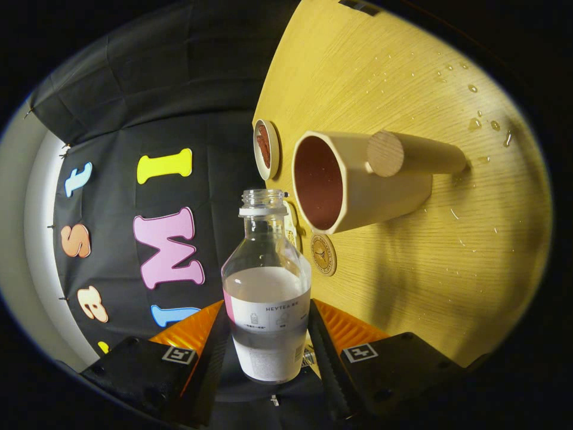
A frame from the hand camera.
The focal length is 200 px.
(1) is the spot at pixel (279, 332) behind the wooden table @ (421, 269) depth-wise
Reply YES or NO.
Solution: NO.
(2) Find the distance between the spot at pixel (194, 288) and the camera. Use m.
Solution: 0.652
(3) Looking at this photo, is the spot at pixel (280, 238) or the spot at pixel (241, 232) farther from where the picture was taken?
Solution: spot at pixel (241, 232)
(4) Guess how far the spot at pixel (227, 250) is from the lens. Use m.
Solution: 0.716
(5) How far is the spot at pixel (113, 291) from me, looking through this camera? Use m.
Solution: 0.551
(6) Please report the distance between the lens and the spot at pixel (173, 166). Use m.
Solution: 0.749
(7) Distance, the spot at pixel (241, 232) to the wooden table @ (421, 269)? Use m.
Solution: 0.676
(8) Determine the distance from the spot at pixel (280, 238) to the spot at pixel (113, 291). Use m.
Solution: 0.961
